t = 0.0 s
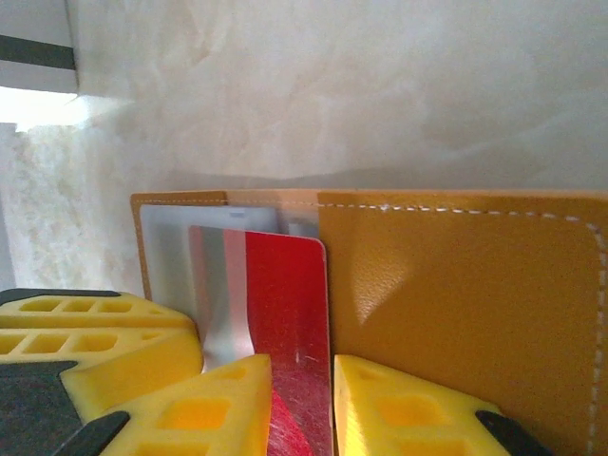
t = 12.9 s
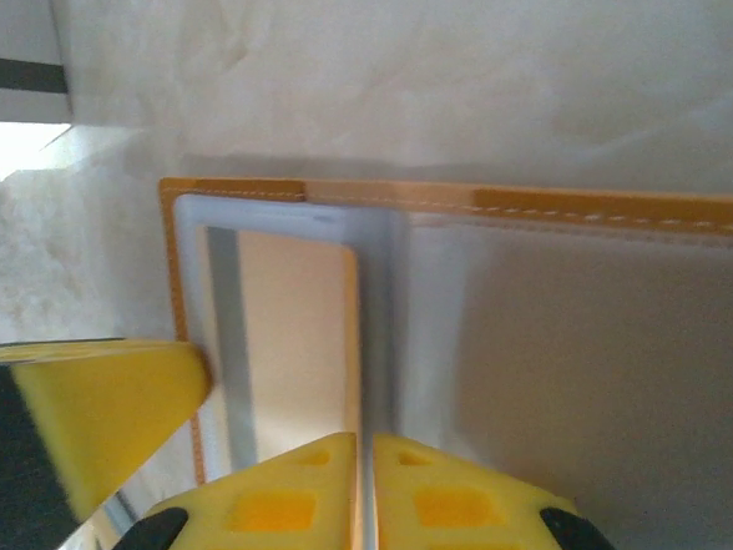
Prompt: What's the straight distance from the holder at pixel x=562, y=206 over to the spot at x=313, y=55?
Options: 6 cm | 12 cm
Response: 6 cm

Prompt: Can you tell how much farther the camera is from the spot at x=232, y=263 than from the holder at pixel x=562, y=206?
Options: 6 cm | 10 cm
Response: 6 cm

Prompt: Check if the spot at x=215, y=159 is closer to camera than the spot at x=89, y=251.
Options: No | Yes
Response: Yes

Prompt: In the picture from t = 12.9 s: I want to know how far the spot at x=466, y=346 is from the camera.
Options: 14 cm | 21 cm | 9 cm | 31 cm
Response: 9 cm

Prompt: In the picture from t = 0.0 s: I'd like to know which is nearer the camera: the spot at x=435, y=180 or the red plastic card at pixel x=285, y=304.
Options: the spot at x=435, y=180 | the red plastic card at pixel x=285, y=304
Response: the spot at x=435, y=180

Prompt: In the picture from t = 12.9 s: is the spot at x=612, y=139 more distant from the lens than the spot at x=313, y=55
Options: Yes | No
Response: No

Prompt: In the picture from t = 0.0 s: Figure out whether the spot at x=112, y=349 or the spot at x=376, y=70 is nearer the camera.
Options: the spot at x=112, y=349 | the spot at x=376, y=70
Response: the spot at x=376, y=70

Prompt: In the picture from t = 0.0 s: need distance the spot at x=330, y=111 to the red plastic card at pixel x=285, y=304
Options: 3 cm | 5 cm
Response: 5 cm

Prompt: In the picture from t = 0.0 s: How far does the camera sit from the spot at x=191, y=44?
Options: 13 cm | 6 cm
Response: 13 cm

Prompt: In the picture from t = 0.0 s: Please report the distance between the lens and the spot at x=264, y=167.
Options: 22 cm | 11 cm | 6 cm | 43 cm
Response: 11 cm

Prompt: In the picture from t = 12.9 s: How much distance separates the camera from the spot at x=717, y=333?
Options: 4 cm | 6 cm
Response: 6 cm

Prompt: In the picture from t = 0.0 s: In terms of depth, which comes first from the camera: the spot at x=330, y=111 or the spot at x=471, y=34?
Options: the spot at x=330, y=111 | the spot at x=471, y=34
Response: the spot at x=471, y=34

